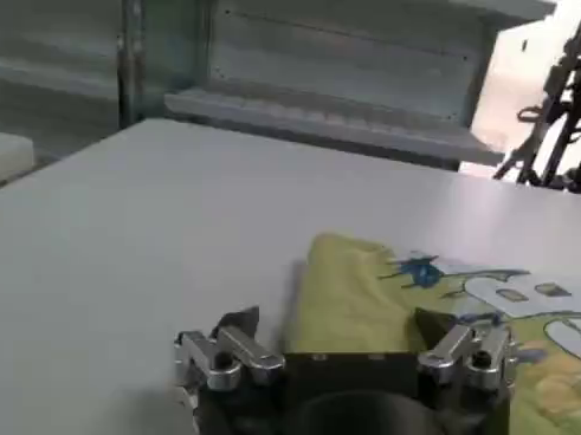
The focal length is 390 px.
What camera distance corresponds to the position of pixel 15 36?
1.341m

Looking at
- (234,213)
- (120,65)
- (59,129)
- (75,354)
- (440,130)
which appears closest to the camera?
(75,354)

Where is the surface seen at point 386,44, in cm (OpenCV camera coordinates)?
(31.1, -56.0, 124.6)

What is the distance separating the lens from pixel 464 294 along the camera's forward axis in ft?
0.883

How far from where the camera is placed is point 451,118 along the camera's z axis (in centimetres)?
131.8

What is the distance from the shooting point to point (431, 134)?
1.077 m

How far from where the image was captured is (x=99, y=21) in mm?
1301

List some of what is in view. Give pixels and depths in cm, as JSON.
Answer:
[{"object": "clothes", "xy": [559, 325], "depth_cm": 25.1}]

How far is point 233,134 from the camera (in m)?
0.562

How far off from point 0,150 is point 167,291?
0.265 metres

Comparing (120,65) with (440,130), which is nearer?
(120,65)

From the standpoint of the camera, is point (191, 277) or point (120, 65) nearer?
point (191, 277)

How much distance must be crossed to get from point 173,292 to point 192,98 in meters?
0.901

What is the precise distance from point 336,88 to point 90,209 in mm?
1133

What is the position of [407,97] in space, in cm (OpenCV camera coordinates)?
(40.0, -40.8, 130.7)

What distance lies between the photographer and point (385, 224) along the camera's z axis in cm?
36.4

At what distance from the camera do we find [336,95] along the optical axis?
132.3cm

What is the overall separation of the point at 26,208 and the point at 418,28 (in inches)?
49.24
